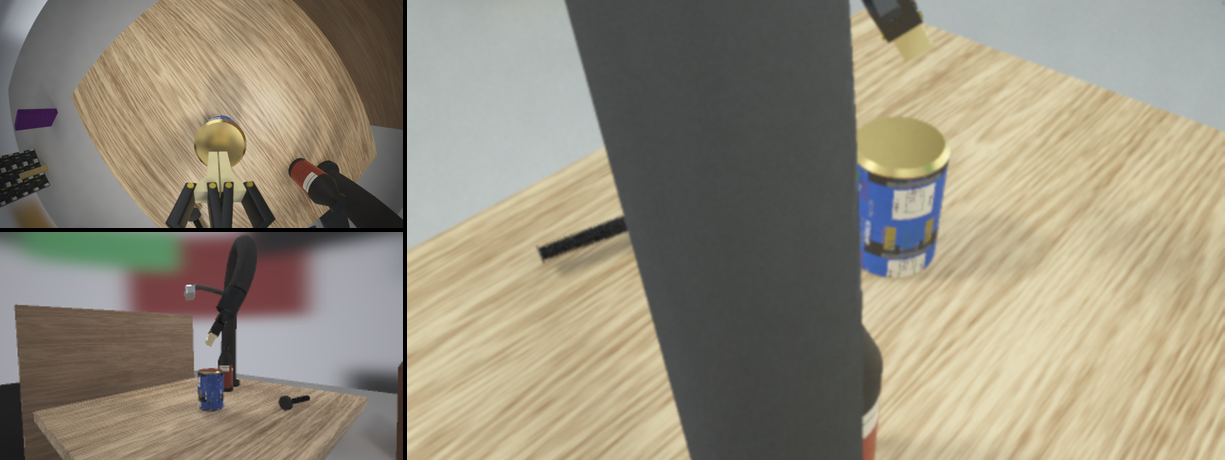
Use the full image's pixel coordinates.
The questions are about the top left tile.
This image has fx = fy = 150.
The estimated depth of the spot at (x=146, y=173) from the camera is 13 in.
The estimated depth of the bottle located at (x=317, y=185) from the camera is 7 in.
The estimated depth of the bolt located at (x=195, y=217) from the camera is 12 in.
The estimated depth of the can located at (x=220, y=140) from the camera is 8 in.
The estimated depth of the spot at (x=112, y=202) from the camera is 54 in.
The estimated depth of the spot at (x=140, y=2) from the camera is 49 in.
